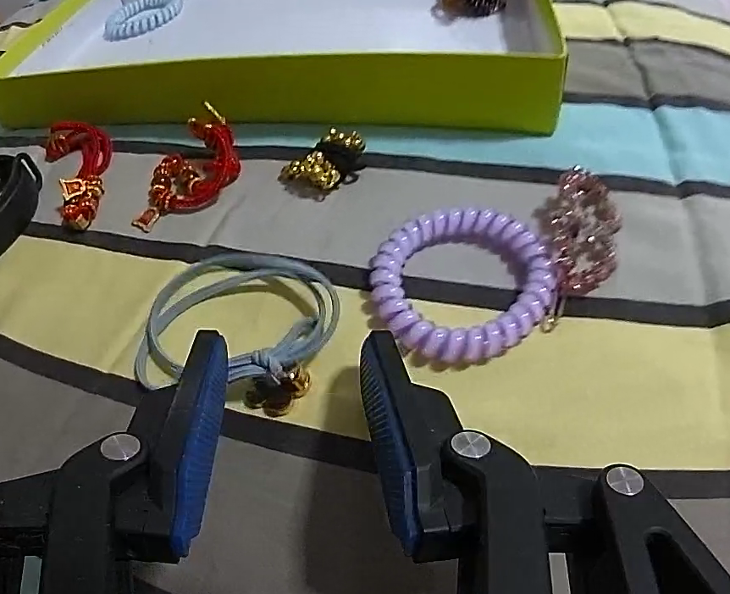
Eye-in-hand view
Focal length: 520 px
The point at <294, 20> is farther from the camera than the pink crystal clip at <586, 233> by 9.7 centimeters.
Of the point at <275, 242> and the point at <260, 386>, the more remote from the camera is the point at <275, 242>.
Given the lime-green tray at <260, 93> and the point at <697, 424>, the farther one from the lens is the lime-green tray at <260, 93>.
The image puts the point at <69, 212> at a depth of 17.2 centimeters.
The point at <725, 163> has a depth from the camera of 16.5 centimeters.
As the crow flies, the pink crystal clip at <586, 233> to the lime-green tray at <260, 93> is 12.8 centimeters.
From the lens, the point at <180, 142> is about 19.9 centimeters away.
